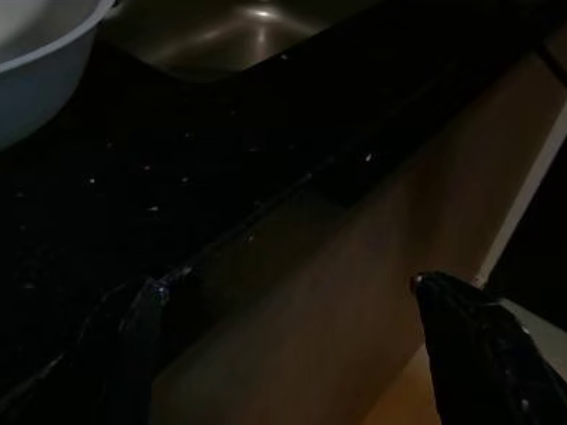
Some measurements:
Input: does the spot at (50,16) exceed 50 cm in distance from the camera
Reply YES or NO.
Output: NO
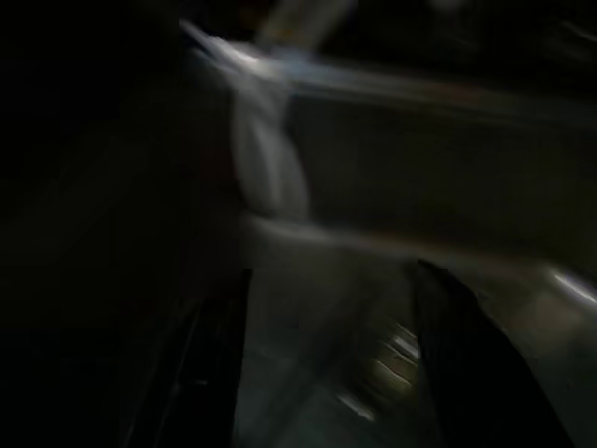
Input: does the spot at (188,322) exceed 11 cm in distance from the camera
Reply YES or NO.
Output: NO
